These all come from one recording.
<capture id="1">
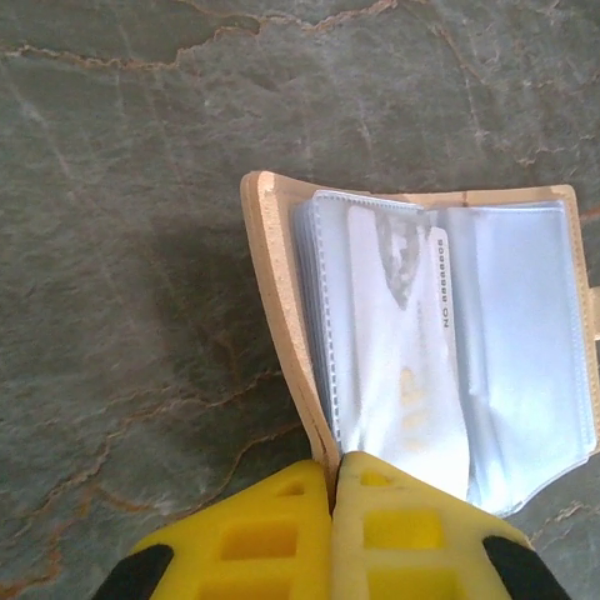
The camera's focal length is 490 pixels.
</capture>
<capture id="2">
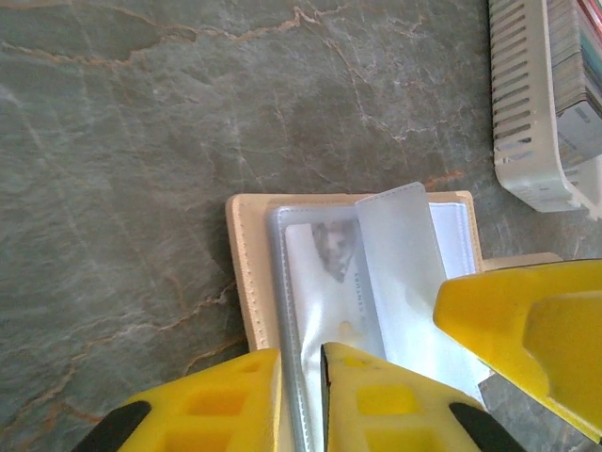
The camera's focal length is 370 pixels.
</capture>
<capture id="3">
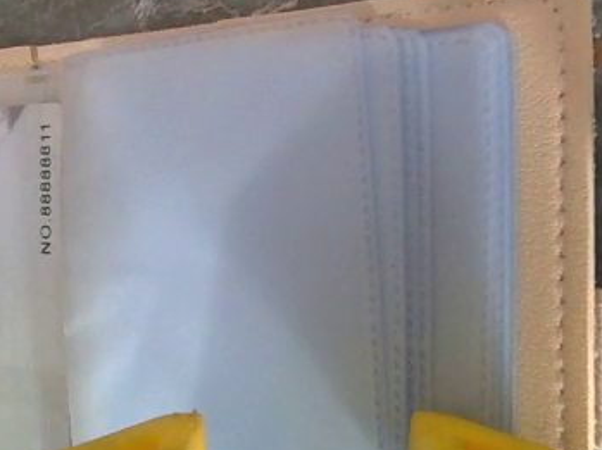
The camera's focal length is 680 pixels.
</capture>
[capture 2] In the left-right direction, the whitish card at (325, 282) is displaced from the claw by 0.8 centimeters right.
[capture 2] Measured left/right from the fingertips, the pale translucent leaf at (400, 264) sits 3.3 centimeters right.
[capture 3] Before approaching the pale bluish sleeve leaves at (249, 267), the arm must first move 0.9 centimeters left and 1.7 centimeters up.
